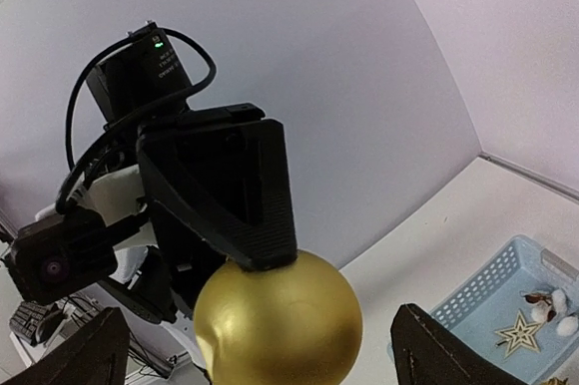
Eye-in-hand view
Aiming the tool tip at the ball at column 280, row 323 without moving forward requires 5 mm to the right and 12 mm up.
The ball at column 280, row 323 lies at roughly 82 mm from the camera.
